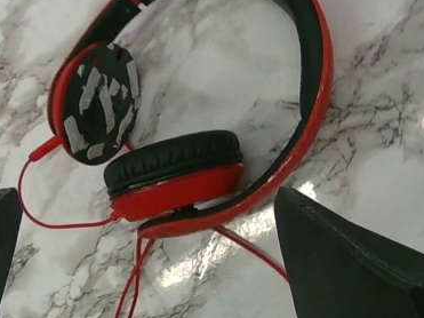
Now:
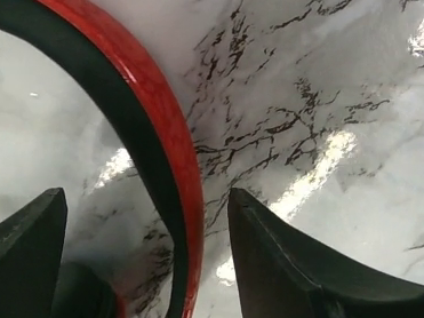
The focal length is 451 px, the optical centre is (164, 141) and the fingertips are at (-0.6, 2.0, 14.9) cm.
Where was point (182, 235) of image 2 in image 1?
[307, 116]
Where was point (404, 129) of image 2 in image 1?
out of view
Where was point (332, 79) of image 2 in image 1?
[423, 89]
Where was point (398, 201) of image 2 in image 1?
out of view
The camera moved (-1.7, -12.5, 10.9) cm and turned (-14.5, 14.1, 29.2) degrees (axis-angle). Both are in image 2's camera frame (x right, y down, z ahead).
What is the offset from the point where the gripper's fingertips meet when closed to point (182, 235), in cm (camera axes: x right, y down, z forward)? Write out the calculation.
Match in image 1: (307, 116)
Lens distortion: small
Corrected for the turn = (307, 116) rotated by (14.5, -14.1, -29.2) degrees = (141, -36)
Parallax in y = -36 - 235 = -271 px
Pixels from centre = -36 - 141 = -177 px
Depth = (focal length · move down - pixels from centre · move ahead) / parallax = (451 · (-12.5) - (-177) · 10.9) / (-271) = (-5637.5 - (-1929.3)) / (-271) = -3708.2 / (-271) = 13.7 cm
Right of the camera = (x - centre x) · depth / focal length = (182 - 164) · 13.7 / 451 = 0.5 cm
Down from the camera = (y - centre y) · depth / focal length = (235 - 141) · 13.7 / 451 = 2.9 cm
Offset = (right, down, depth) - fingertips = (0.5, 2.9, 13.7) - (-0.6, 2.0, 14.9) = (1.1, 0.9, -1.2) cm
Between the fingers? yes
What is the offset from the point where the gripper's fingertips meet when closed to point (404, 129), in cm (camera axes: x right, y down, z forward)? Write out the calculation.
Match in image 1: out of view, so can't triangulate
Depth by eye ≈ 14.7 cm
Right of the camera = (x - centre x) · depth / focal length = (404 - 164) · 14.7 / 451 = 7.8 cm
Down from the camera = (y - centre y) · depth / focal length = (129 - 141) · 14.7 / 451 = -0.4 cm
Offset = (right, down, depth) - fingertips = (7.8, -0.4, 14.7) - (-0.6, 2.0, 14.9) = (8.4, -2.4, -0.2) cm
Between the fingers? no
